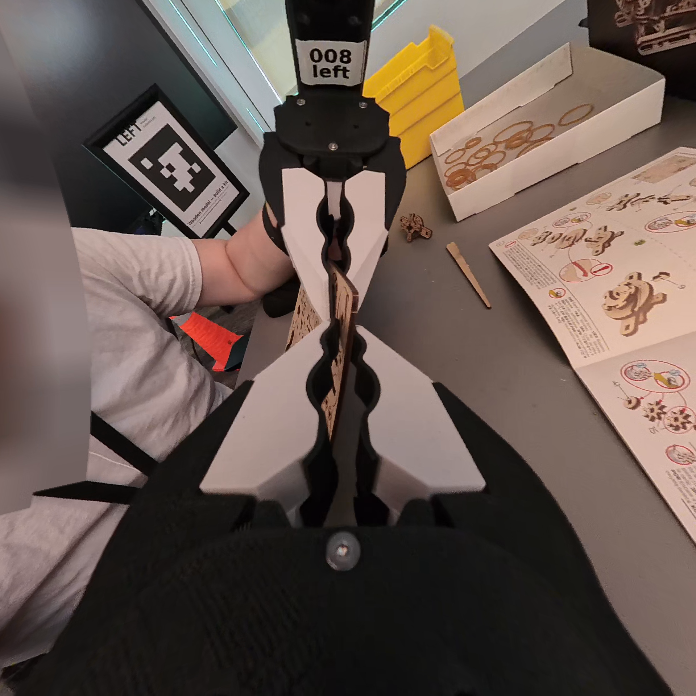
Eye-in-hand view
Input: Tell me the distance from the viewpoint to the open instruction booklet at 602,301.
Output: 7 inches
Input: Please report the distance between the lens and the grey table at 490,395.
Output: 8 inches
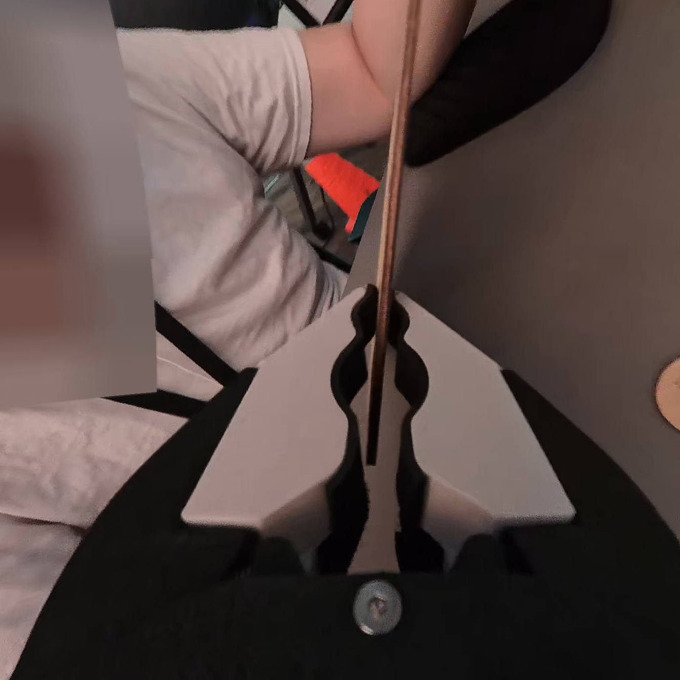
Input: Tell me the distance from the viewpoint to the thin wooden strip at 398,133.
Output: 5 inches
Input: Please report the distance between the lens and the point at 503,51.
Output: 11 inches
